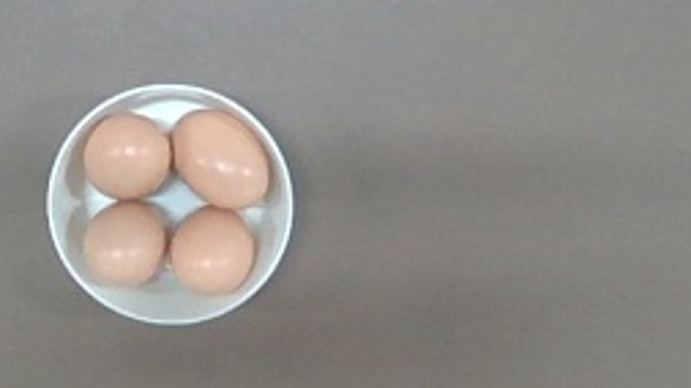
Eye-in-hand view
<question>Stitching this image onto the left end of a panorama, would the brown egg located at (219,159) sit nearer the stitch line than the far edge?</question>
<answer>no</answer>
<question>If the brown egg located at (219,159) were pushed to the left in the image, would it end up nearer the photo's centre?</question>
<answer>no</answer>
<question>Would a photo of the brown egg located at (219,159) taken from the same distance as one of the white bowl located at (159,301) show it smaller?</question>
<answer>yes</answer>
